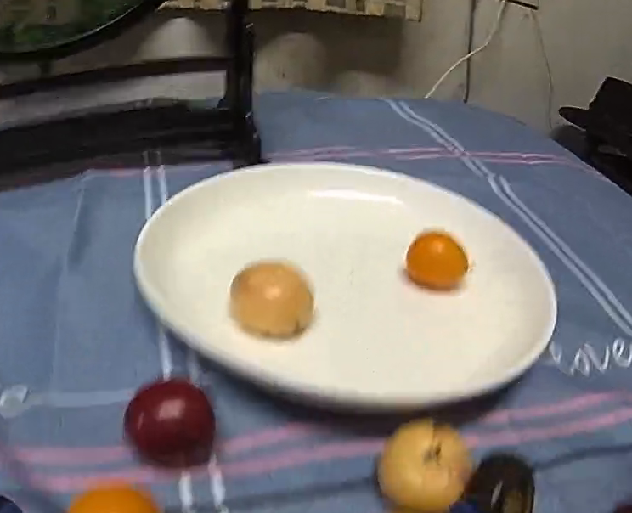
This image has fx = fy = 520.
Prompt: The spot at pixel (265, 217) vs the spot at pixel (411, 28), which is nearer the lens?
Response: the spot at pixel (265, 217)

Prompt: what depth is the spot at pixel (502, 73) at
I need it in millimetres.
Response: 1237 millimetres

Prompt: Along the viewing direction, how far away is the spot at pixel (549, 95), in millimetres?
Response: 1303 millimetres

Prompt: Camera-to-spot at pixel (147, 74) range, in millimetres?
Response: 421 millimetres

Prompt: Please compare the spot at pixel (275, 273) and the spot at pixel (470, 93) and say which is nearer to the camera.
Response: the spot at pixel (275, 273)

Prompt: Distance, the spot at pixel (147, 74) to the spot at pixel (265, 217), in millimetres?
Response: 173 millimetres

